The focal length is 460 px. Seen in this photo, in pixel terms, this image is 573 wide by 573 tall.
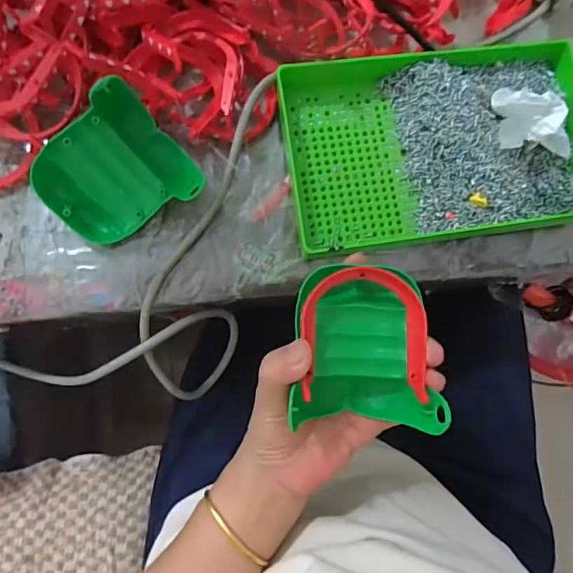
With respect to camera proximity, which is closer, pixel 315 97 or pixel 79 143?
pixel 79 143

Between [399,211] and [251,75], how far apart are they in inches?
6.34

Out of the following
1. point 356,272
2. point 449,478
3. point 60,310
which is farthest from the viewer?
point 449,478

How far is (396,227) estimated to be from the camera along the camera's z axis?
0.36 metres

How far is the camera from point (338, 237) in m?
0.36

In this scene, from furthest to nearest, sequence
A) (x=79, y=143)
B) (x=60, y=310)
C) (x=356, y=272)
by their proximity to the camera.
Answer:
(x=60, y=310)
(x=79, y=143)
(x=356, y=272)

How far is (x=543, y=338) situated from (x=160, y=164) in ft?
2.53

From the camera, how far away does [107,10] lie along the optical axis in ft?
1.09

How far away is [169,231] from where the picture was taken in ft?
1.18

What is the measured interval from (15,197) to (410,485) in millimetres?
384

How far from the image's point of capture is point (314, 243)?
0.36 metres

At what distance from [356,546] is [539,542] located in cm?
21.9

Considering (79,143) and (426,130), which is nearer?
(79,143)

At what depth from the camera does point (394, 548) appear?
0.30 meters

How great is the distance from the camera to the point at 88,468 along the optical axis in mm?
490

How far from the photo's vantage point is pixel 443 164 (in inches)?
14.28

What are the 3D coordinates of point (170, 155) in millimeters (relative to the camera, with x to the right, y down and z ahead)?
(-89, -100, 354)

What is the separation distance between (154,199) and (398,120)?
0.20 m

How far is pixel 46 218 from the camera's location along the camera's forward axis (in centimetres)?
35.1

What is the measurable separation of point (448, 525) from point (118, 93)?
39.3 centimetres

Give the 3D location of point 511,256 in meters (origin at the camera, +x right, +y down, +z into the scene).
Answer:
(0.186, -0.025, 0.382)

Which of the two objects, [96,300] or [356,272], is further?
[96,300]

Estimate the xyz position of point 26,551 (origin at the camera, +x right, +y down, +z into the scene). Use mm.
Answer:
(-249, 254, 444)
